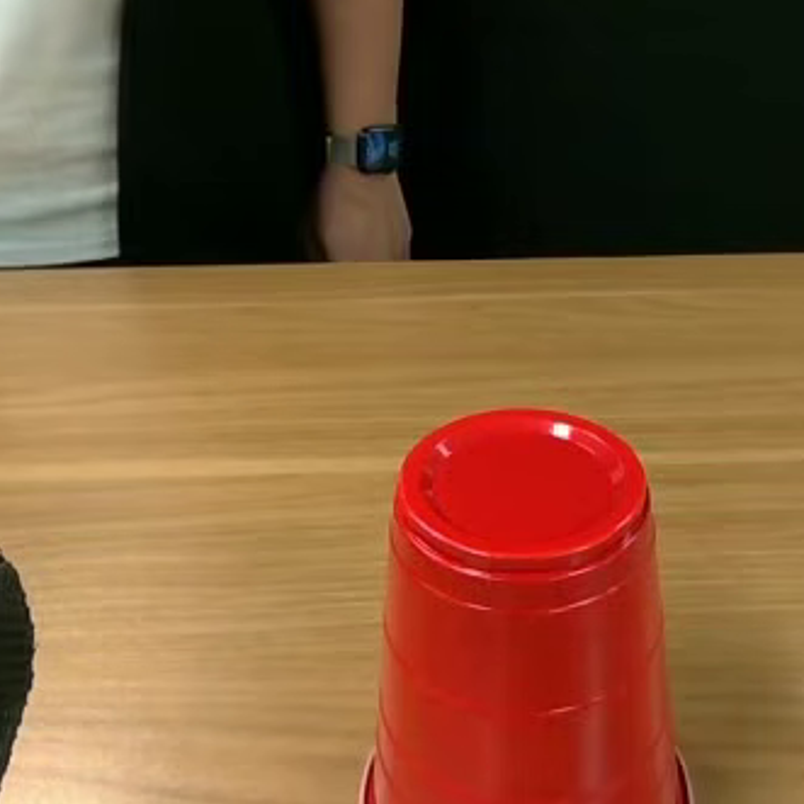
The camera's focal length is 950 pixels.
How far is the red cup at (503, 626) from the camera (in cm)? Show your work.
True span ≈ 6.8 cm
Opposite edges: (384, 626), (661, 626)
Span in the image = 661 − 384 = 277 px
Depth = focal length × true span / span in the image = 950 × 6.8 / 277 = 23.3 cm
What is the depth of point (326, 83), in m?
0.701
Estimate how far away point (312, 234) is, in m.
0.722
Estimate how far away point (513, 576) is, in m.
0.206
